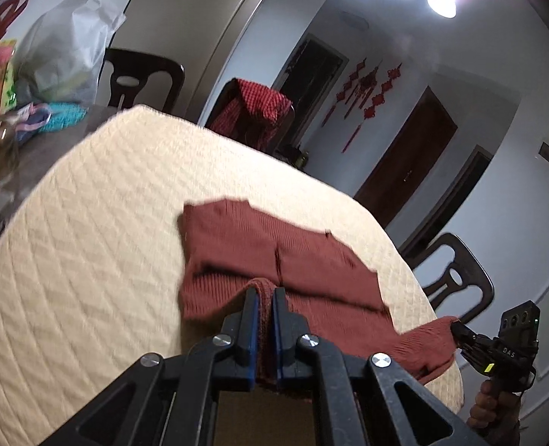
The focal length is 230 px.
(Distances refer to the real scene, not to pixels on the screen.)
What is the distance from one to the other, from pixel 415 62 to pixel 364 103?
0.930m

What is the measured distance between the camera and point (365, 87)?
2619 mm

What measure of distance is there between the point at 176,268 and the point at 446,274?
38.26 inches

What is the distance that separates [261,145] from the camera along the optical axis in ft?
3.753

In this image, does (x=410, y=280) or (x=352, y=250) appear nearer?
(x=352, y=250)

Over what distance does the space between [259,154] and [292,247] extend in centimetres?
43.2

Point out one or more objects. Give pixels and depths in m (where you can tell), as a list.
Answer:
- beige quilted table (89, 260): 0.186 m
- white plastic bag (65, 48)
- rust-red knitted sweater (267, 252): 0.318 m
- red checked cloth (260, 104): 1.006 m

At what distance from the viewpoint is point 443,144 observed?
2.398 meters

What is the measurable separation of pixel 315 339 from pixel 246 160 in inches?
22.81

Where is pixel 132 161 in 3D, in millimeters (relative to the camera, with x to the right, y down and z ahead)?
(-254, -115, 356)

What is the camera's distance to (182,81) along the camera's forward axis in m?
0.663

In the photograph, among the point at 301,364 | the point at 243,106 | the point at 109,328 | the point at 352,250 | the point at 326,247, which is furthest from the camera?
the point at 243,106

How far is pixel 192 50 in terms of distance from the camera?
824 millimetres

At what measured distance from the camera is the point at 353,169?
2.641m

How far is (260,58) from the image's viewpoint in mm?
1595

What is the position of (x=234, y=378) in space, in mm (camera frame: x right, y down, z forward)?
(-13, 51, 64)

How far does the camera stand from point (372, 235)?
0.662 meters

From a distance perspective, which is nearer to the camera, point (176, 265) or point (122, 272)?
point (122, 272)
